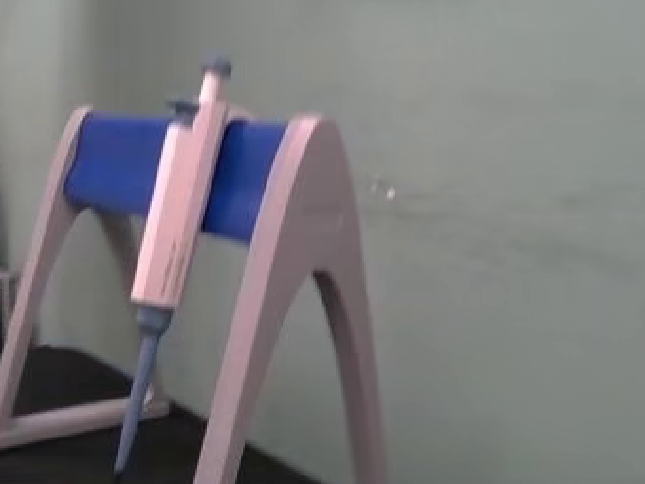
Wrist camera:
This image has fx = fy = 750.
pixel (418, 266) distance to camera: 82.6 cm
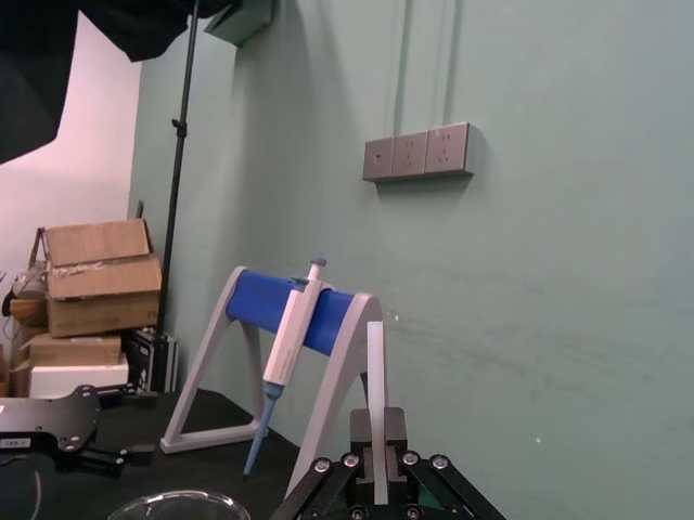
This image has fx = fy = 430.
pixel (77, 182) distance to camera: 231.4 cm
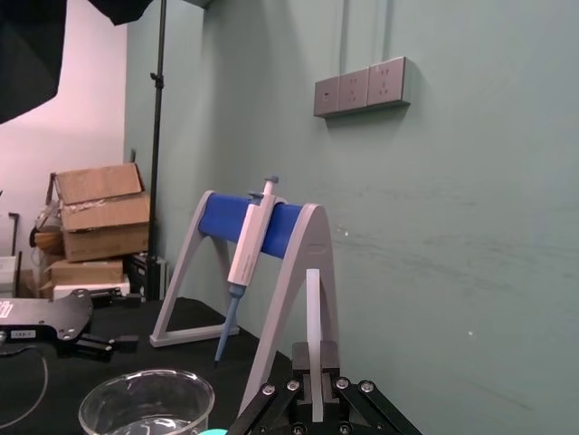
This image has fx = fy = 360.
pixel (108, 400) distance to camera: 27.9 cm
